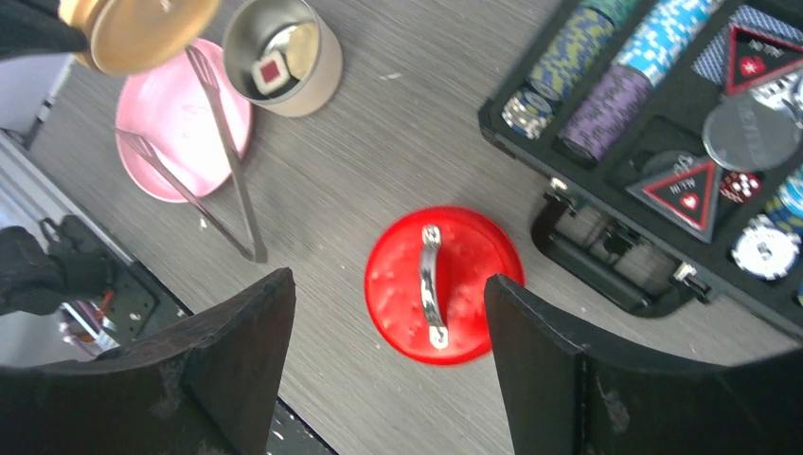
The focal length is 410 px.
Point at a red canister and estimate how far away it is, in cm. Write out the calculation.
Location: (443, 284)
Endpoints: (403, 354), (475, 212)
Size in pixels = √((475 - 403)² + (354 - 212)²) = 159 px
Actual size ≈ 10.5 cm
Depth = focal length × actual size / size in pixels = 410 × 10.5 / 159 = 27.1 cm
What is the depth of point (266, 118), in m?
0.49
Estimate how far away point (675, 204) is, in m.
0.32
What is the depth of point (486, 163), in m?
0.41
